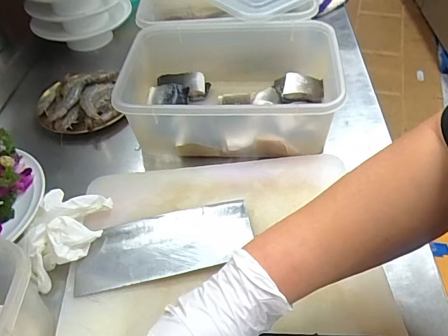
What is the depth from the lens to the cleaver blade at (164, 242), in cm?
45.9
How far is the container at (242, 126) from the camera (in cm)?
61.0
